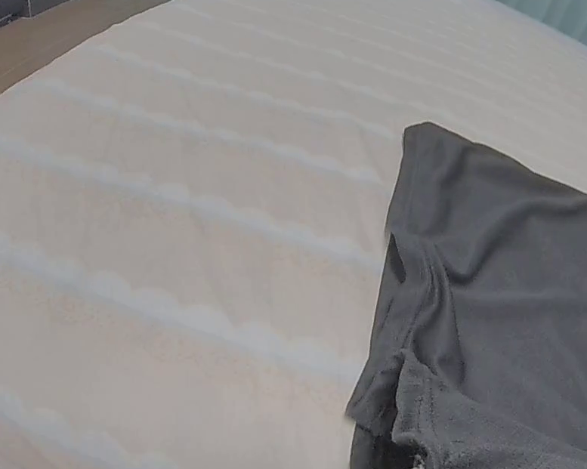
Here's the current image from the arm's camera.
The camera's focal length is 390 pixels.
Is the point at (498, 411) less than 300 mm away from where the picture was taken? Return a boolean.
true
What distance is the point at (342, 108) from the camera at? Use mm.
376 mm
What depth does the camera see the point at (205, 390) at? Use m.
0.180 m
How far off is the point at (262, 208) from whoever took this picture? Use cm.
26.7 cm
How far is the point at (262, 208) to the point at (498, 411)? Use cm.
19.1 cm
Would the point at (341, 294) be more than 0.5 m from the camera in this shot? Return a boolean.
false
